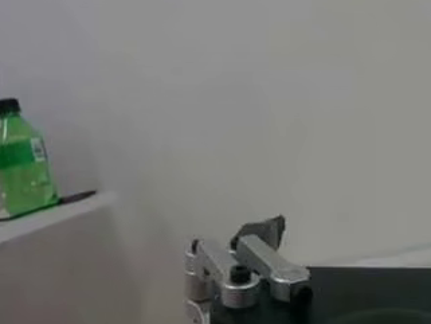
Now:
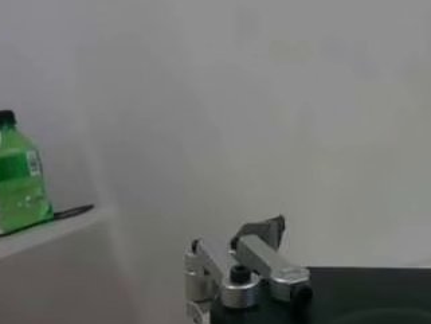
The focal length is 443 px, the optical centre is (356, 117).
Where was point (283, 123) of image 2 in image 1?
[282, 111]
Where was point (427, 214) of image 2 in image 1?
[422, 202]
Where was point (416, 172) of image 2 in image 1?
[412, 161]
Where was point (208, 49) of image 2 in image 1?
[208, 38]
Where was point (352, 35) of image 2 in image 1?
[349, 25]
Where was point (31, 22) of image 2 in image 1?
[35, 12]
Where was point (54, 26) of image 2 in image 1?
[57, 16]
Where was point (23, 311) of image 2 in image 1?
[30, 294]
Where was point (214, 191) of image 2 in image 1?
[214, 178]
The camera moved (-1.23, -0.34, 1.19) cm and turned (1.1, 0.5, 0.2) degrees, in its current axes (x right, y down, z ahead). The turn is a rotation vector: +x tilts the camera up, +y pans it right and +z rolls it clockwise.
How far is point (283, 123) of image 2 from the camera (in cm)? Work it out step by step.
Match in image 1: (282, 111)
Lens distortion: small
With the camera's turn undone = (282, 111) rotated by (-1.1, -0.5, -0.2) degrees = (278, 120)
Parallax in x = 278 - 283 = -5 px, too small to triangulate
Depth: about 71.1 cm
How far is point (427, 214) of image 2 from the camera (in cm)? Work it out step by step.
Match in image 1: (422, 202)
Lens distortion: small
With the camera's turn undone = (422, 202) rotated by (-1.1, -0.5, -0.2) degrees = (419, 211)
Parallax in x = 419 - 427 = -8 px, too small to triangulate
Depth: about 68.1 cm
